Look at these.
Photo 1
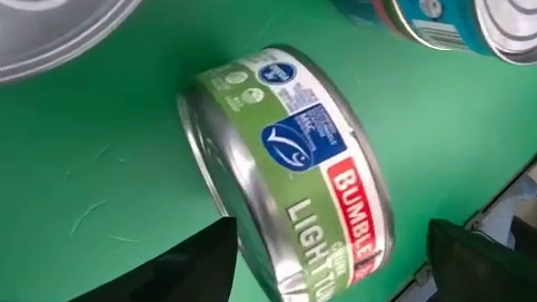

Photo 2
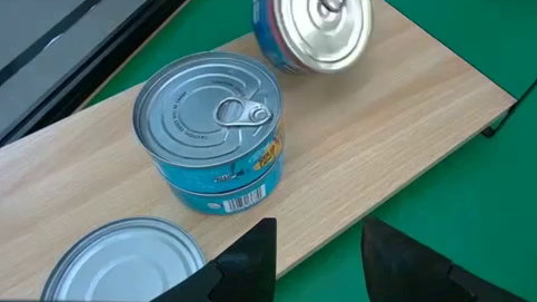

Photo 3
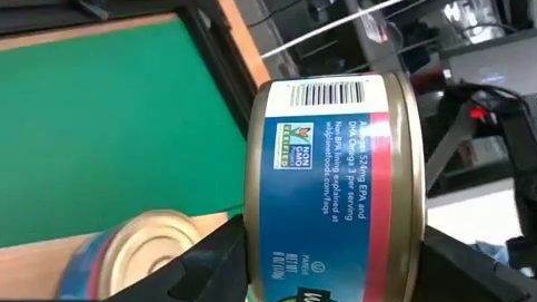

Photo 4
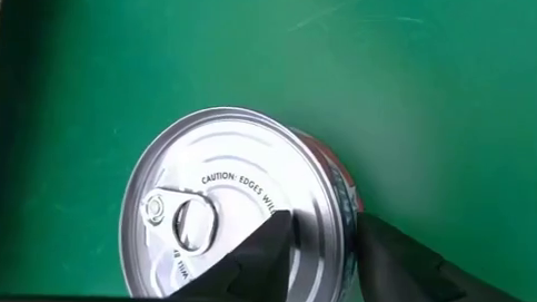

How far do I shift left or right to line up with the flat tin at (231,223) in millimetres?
28 millimetres left
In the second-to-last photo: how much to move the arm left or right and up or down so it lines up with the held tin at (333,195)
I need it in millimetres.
1 millimetre right; 20 millimetres up
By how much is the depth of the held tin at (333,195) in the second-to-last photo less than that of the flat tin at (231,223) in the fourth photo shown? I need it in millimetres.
25 millimetres
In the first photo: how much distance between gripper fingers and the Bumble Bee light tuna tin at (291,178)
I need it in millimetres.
31 millimetres
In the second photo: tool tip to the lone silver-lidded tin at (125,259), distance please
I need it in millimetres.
131 millimetres
